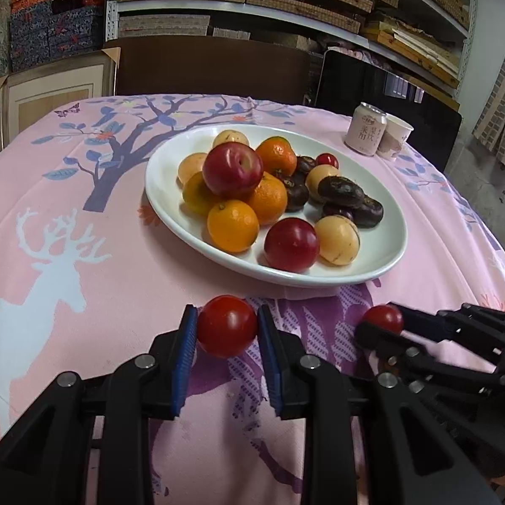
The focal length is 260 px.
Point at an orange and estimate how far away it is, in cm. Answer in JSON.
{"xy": [233, 225], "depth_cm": 17.0}
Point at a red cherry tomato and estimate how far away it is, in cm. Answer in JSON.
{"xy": [226, 322], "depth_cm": 11.1}
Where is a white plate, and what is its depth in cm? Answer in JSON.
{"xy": [382, 244], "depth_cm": 20.7}
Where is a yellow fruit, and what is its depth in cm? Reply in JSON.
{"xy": [198, 197], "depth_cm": 19.4}
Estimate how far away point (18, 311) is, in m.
0.135
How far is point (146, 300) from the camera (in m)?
0.166
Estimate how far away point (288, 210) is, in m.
0.235
